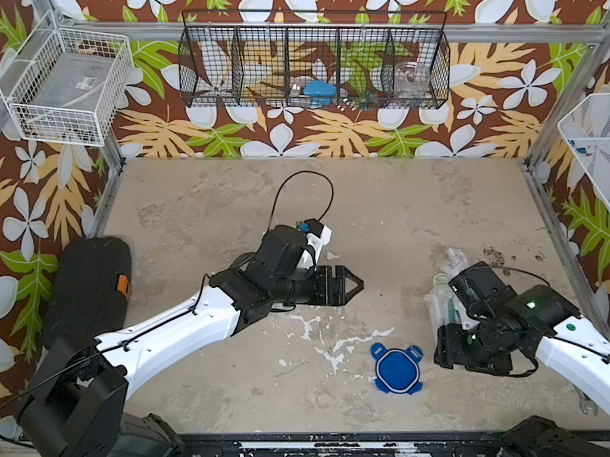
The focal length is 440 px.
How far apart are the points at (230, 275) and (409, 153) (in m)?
0.796
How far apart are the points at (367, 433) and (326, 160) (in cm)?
70.9
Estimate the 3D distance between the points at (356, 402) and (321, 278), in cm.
29.0
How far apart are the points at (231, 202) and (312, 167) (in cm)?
24.9
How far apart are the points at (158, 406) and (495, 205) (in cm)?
92.6
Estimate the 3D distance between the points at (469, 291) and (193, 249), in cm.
65.4
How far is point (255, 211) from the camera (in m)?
1.121
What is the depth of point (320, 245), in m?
0.757
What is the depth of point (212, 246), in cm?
105.3
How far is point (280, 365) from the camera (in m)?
0.875
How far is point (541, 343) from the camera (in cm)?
52.7
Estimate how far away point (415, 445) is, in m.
0.785
